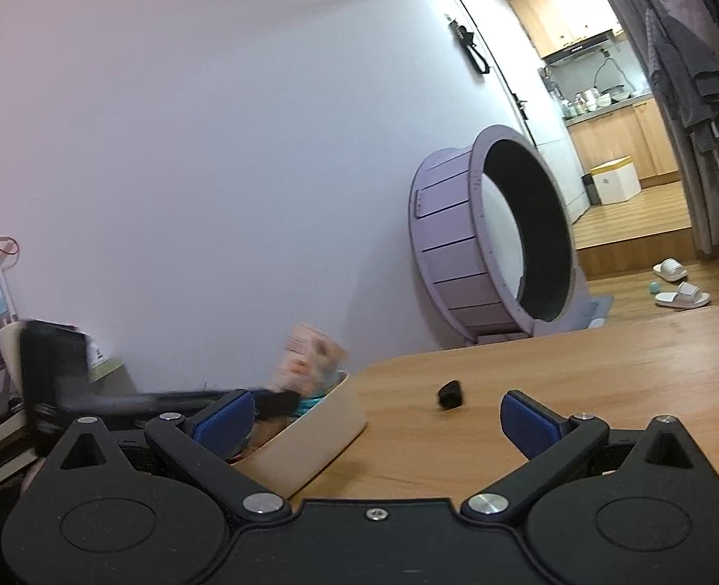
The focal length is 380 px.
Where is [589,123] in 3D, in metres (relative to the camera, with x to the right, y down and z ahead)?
(1.987, -1.493, 2.678)

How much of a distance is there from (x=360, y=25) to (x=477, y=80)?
2.865 ft

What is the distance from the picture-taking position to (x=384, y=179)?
4.596 feet

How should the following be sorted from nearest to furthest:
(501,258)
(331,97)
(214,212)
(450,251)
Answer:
(214,212), (450,251), (331,97), (501,258)

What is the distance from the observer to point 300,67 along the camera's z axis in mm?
1235

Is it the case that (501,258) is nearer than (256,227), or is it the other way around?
(256,227)

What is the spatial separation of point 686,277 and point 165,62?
2204 mm

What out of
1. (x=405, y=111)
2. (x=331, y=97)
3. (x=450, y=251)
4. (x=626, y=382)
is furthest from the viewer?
(x=405, y=111)

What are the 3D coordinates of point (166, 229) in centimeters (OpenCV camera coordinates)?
(-51.5, -16.9, 92.1)

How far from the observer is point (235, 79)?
3.534ft

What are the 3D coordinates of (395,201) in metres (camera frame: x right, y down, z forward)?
(0.135, -0.344, 1.420)

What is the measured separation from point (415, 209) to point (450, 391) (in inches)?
38.27

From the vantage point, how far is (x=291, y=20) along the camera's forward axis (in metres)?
1.23

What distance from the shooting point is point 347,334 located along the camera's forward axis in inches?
48.31

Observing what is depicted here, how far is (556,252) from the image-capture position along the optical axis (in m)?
1.58

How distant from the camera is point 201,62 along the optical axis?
100.8 centimetres

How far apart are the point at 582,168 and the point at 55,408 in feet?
12.05

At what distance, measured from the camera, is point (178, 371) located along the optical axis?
900 mm

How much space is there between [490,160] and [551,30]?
98.88 inches

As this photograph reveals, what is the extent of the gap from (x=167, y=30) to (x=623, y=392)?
4.808 ft

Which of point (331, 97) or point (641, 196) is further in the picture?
point (641, 196)

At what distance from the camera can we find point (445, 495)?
0.28m

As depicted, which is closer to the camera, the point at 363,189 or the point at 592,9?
the point at 363,189
